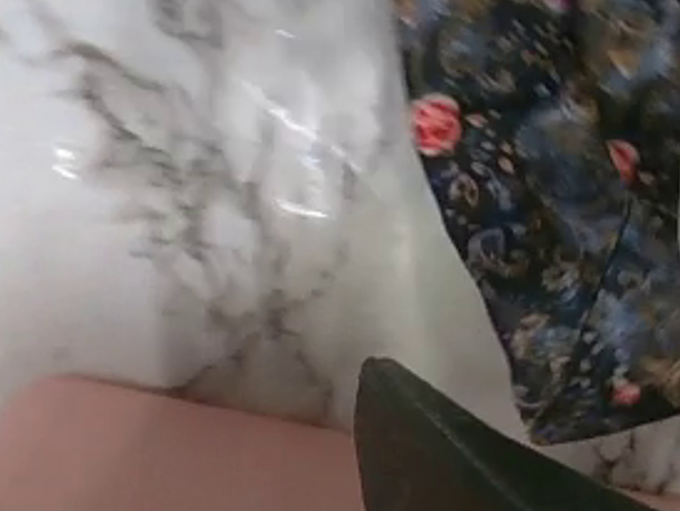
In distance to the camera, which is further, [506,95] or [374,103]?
[374,103]

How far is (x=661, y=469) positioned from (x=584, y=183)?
9.3 centimetres

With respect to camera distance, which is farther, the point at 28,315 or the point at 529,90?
the point at 28,315

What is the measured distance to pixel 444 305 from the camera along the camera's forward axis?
241 millimetres

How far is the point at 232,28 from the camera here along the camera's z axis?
0.21 metres

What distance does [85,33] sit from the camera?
0.705 feet

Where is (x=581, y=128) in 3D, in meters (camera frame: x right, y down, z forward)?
(0.046, -0.025, 0.201)

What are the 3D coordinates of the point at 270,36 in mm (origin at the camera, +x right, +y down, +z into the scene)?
(-15, -47, 212)

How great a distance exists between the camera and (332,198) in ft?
0.75

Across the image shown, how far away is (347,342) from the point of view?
24.8 cm

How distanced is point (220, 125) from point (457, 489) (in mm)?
141

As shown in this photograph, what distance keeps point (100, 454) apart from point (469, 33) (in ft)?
0.41

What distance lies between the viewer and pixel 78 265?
244mm

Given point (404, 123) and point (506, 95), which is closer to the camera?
point (506, 95)

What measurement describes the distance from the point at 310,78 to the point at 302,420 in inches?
3.66

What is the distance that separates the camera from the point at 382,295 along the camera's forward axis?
241 mm

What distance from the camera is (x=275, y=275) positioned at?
0.24 metres

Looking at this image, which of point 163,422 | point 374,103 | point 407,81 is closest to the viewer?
point 407,81

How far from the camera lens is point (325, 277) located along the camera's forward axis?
0.786ft

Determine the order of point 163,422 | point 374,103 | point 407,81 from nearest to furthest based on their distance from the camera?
point 407,81 → point 374,103 → point 163,422

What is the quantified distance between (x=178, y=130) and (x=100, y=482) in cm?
8.2

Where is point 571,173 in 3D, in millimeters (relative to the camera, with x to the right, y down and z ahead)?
(44, -16, 202)

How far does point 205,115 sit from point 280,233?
34mm
